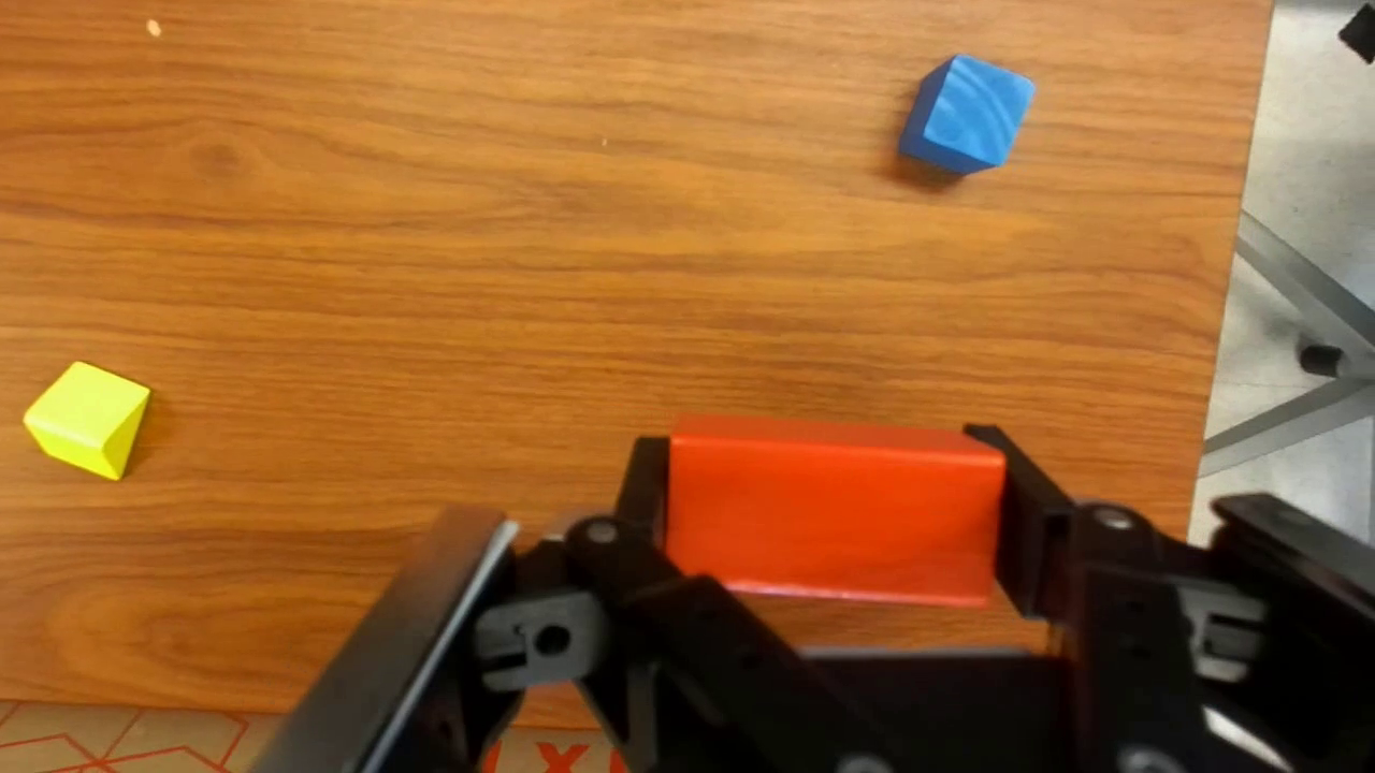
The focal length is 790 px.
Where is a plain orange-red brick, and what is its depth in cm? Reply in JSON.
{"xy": [833, 521], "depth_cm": 14.6}
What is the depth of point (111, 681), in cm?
33.1
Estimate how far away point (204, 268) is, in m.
0.30
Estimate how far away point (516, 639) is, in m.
0.11
